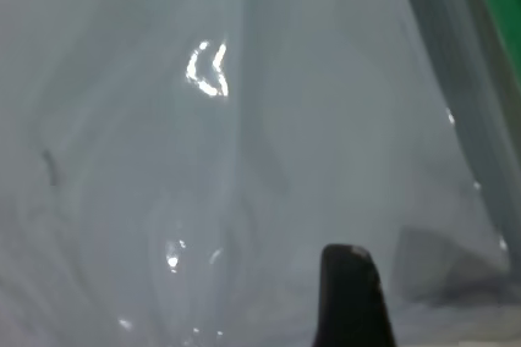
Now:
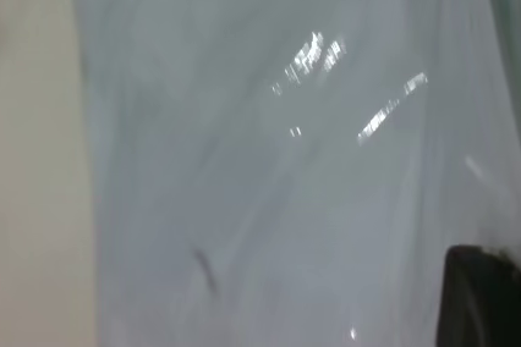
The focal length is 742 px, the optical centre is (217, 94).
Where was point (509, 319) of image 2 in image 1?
on the gripper
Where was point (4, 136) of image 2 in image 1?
out of view
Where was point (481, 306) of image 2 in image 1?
on the gripper
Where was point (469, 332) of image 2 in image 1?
on the gripper
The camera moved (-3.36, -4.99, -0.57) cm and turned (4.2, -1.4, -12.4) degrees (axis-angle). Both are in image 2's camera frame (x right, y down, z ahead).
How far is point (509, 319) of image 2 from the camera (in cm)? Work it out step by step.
Match in image 1: it moves with the camera, so can't triangulate
Estimated depth ≈ 10.0 cm
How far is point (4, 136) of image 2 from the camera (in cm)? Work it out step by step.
Match in image 1: out of view, so can't triangulate
Estimated depth ≈ 36.1 cm
